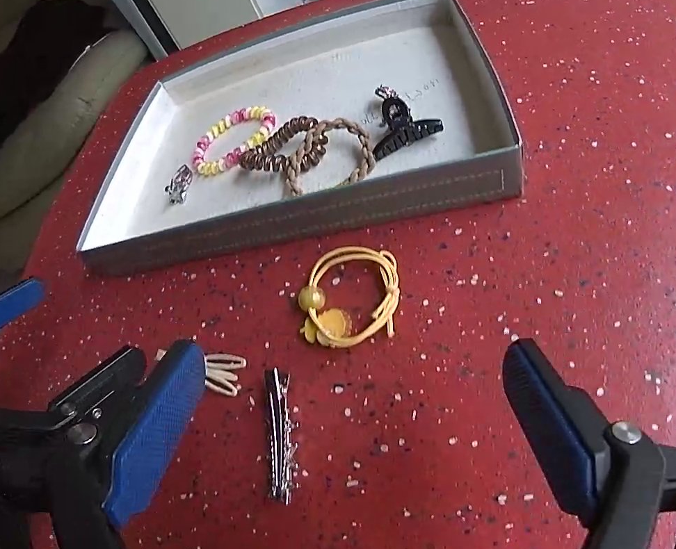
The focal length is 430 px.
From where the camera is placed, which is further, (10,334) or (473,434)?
(10,334)

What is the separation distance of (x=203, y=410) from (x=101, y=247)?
13.0 centimetres

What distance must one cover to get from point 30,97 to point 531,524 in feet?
4.498

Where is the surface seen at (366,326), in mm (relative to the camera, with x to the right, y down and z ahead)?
(13, 25, 202)

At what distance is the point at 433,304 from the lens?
196 mm

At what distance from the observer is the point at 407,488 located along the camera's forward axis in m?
0.159

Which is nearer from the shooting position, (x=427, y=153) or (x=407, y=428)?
(x=407, y=428)

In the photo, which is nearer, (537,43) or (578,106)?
(578,106)

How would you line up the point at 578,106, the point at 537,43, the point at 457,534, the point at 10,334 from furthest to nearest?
the point at 10,334 > the point at 537,43 > the point at 578,106 > the point at 457,534

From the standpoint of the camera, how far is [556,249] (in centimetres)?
18.5

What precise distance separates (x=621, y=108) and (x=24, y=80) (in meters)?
1.378

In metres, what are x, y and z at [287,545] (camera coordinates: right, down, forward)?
(-0.023, 0.120, 0.161)

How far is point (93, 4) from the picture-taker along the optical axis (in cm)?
102.1

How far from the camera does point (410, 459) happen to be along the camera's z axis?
0.540ft

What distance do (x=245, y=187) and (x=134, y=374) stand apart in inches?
5.89

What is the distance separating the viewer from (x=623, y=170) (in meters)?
0.189

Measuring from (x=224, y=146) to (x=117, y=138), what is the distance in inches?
8.07

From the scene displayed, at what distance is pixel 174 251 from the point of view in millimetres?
254

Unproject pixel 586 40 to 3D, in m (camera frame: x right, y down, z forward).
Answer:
(0.189, -0.173, 0.248)

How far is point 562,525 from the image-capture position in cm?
12.8

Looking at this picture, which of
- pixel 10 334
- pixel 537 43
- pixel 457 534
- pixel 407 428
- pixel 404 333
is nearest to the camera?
pixel 457 534

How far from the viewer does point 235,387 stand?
21.0 centimetres

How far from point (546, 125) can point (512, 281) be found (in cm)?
10.8
